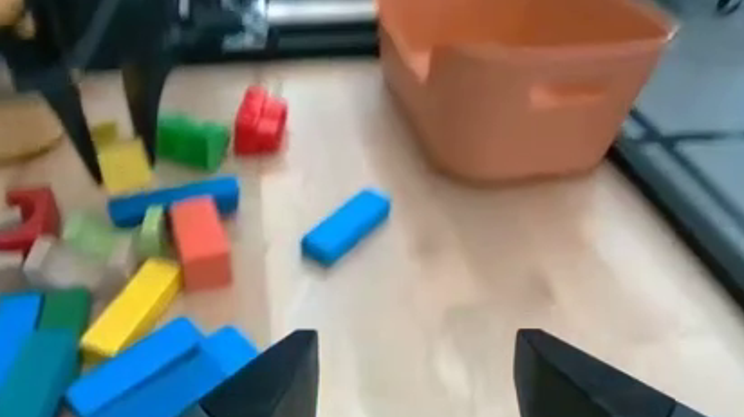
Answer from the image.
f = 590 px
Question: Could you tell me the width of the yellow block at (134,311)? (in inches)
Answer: 1.1 in

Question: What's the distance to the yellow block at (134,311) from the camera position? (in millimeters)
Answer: 347 mm

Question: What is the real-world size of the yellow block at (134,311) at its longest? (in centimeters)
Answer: 7.7 cm

